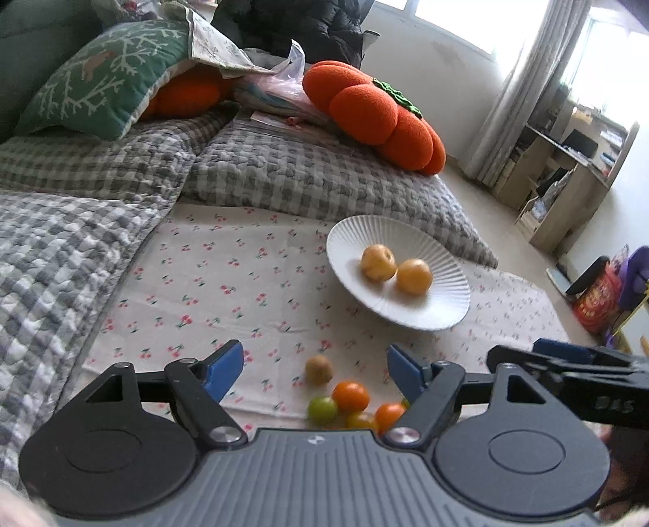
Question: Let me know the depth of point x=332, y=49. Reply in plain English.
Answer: Its depth is about 85.4 centimeters.

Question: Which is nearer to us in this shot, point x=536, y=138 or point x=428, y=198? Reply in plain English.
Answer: Pretty sure it's point x=428, y=198.

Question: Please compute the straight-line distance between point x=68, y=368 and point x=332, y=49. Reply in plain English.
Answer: approx 114.8 centimeters

